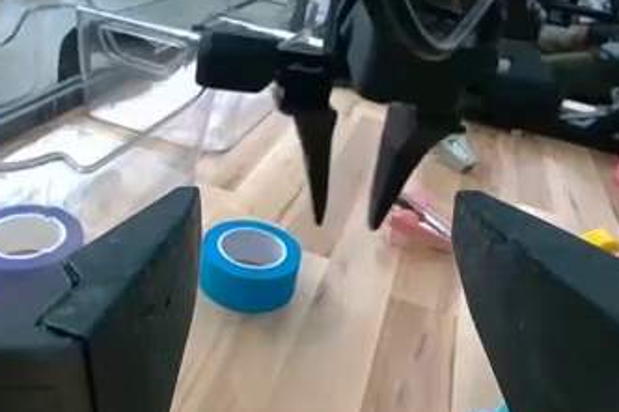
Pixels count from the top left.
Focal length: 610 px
Prompt: From the camera, which is not to the left of the other, the blue tape roll at 248,248 or the purple tape roll at 30,237?
Response: the blue tape roll

Prompt: From the camera's view, which side of the purple tape roll at 30,237 faces away from the blue tape roll at 248,248, left or right, so a sideways reach there won't hit the blue tape roll at 248,248?
Response: left

